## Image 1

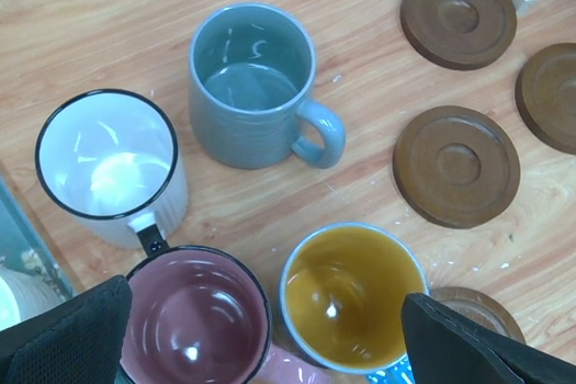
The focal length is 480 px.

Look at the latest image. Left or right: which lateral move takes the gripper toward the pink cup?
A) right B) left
B)

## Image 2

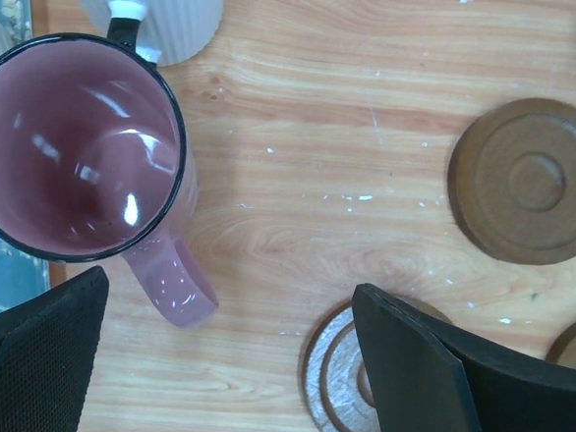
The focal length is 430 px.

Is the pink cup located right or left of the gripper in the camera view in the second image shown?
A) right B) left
B)

